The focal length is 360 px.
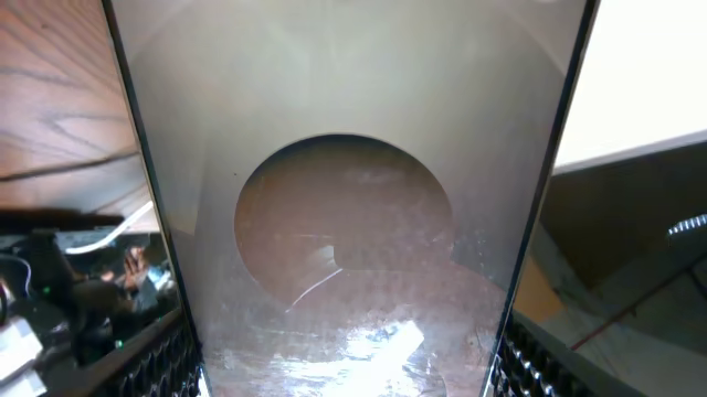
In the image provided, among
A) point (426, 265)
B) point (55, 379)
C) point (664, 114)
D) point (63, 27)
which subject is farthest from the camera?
point (664, 114)

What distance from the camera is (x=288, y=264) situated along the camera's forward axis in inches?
3.18

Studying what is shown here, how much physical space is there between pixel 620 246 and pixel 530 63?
1123 mm

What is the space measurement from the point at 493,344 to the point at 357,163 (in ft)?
0.189

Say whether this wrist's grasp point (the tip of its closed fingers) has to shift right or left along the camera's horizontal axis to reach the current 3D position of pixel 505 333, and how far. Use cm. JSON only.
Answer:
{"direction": "right", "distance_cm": 3.6}

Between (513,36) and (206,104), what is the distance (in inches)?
2.25

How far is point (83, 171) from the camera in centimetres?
43.2

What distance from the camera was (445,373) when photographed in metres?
0.093

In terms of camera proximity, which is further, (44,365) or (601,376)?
(44,365)

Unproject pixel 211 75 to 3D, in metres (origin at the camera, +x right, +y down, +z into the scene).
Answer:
(-0.027, -0.023, 0.066)

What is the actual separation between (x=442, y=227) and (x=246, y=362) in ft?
0.199

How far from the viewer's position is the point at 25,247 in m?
0.431

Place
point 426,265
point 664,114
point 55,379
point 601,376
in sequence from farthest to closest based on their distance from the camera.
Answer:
point 664,114 → point 55,379 → point 426,265 → point 601,376

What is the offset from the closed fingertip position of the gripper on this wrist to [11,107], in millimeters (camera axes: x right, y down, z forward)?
(-273, -106, 187)

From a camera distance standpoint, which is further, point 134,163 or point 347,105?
point 134,163

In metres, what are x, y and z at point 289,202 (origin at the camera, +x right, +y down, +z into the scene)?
(-0.014, 0.001, 0.075)

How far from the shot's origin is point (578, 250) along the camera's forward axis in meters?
1.030

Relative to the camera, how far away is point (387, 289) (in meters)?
0.083

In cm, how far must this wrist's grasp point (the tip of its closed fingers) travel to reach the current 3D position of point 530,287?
103.6

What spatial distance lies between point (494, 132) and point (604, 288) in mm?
1316

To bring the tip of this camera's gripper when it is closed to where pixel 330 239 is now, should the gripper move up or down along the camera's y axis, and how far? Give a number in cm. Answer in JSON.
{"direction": "up", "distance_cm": 2.5}

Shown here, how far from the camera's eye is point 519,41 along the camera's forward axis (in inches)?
2.46

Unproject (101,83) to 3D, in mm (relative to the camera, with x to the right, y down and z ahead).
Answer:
(-226, -102, 314)

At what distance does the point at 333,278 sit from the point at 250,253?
1.9cm

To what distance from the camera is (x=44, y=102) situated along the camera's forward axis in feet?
0.976

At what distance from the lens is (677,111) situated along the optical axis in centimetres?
43.2

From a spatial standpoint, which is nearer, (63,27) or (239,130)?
(239,130)
